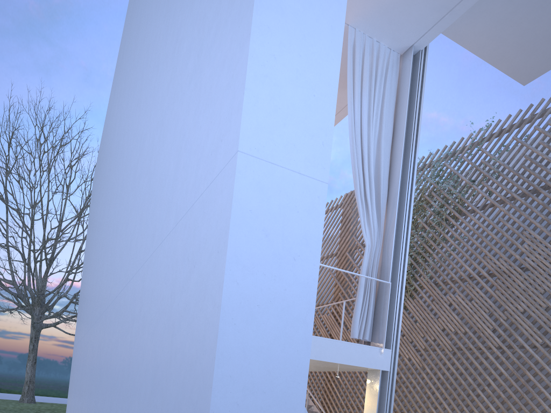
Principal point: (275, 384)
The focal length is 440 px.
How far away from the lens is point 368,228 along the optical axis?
3411mm

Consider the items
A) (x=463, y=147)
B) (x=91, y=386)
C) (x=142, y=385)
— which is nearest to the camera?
(x=142, y=385)

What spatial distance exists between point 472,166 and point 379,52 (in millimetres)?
2017

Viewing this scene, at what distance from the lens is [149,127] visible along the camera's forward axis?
1.87 m

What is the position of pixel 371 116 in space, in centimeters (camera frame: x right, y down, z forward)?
(73, -203, 335)

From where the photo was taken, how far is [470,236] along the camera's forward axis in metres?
4.85

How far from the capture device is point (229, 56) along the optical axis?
90 centimetres

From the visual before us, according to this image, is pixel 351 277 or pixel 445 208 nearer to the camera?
pixel 445 208

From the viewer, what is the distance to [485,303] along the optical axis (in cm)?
462

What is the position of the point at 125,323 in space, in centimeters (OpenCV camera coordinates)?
(-65, -26, 190)

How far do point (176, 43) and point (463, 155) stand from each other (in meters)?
4.65

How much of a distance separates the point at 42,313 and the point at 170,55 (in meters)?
12.8

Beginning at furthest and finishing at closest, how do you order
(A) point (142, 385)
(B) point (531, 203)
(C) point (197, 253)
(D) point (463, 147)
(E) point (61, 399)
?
(E) point (61, 399) → (D) point (463, 147) → (B) point (531, 203) → (A) point (142, 385) → (C) point (197, 253)

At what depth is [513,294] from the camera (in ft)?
14.4

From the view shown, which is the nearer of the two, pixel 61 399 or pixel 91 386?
pixel 91 386

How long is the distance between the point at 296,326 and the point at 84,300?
5.61 meters

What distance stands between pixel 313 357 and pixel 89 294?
3019 mm

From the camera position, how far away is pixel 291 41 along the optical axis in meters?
0.83

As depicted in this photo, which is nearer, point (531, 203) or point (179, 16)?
point (179, 16)

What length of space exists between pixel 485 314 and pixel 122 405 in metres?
4.09

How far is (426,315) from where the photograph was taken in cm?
523

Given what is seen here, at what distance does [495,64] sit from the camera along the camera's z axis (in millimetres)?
3763

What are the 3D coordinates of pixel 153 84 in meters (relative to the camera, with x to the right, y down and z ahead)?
(-0.53, -1.29, 1.91)
